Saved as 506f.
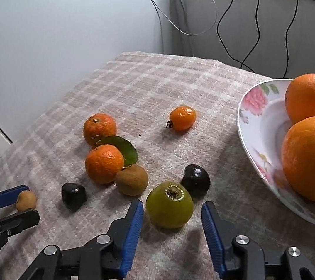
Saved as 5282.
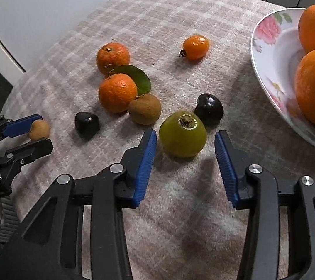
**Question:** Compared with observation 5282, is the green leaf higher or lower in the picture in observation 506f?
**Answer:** lower

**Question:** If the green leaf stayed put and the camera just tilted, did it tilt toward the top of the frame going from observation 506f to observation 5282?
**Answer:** no

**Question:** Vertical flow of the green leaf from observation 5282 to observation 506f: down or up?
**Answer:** down

